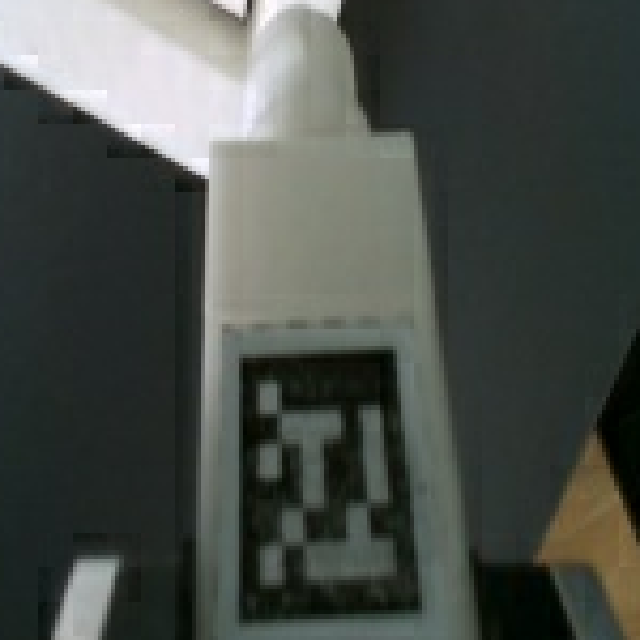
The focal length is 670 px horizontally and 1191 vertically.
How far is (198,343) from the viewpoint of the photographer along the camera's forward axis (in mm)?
251

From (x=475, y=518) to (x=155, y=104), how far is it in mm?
173

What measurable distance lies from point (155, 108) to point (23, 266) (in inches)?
3.02

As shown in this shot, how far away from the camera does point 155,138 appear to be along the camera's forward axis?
192mm

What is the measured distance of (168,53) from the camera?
185 millimetres

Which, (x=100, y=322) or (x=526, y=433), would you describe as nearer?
(x=100, y=322)

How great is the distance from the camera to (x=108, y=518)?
0.894 ft

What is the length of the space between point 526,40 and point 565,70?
0.62 inches

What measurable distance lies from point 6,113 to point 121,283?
0.165ft

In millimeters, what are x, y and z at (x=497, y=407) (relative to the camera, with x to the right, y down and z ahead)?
(70, 19, 274)

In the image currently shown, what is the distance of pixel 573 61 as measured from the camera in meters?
0.23

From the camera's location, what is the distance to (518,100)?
23.3cm

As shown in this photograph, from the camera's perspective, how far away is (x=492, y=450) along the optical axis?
11.06 inches

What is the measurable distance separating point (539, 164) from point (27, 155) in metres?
0.18

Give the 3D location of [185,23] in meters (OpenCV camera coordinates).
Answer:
(-0.038, -0.048, 0.189)

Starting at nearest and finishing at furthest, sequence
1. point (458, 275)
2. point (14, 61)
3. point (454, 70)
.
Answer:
1. point (14, 61)
2. point (454, 70)
3. point (458, 275)

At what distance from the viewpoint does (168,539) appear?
0.28 metres

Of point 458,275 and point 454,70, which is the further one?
point 458,275

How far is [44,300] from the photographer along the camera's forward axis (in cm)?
23.9

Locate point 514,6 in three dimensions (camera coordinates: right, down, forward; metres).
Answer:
(0.064, -0.058, 0.223)

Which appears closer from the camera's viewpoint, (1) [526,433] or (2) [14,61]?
(2) [14,61]

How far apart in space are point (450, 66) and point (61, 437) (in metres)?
0.16

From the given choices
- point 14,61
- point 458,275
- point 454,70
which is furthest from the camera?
point 458,275
